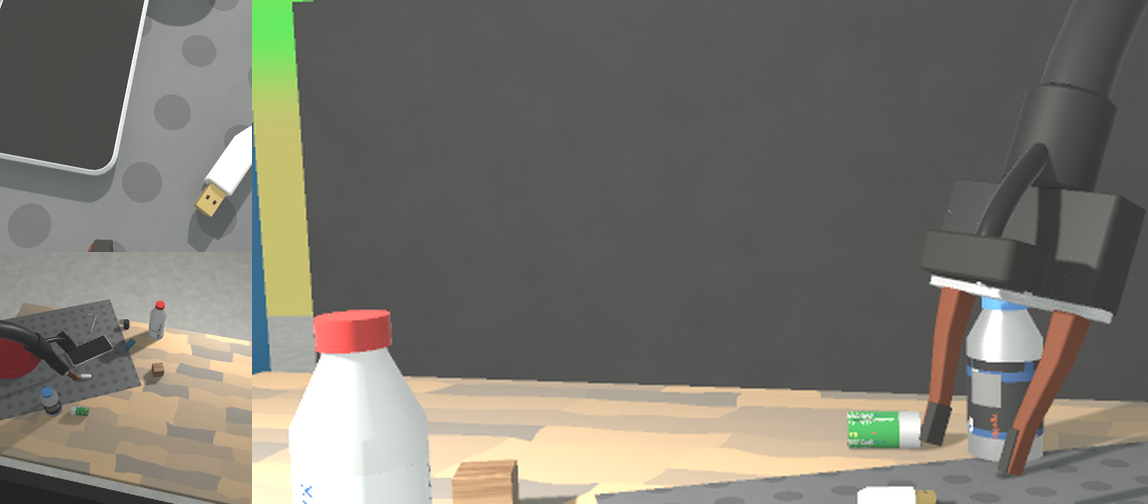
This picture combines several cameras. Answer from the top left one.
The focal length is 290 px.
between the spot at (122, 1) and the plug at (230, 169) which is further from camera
the spot at (122, 1)
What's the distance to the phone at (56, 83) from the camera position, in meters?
around 0.13 meters
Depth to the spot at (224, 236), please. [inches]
around 5 inches
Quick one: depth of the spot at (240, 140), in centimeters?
around 13 centimeters
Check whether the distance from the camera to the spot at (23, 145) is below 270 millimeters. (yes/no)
yes
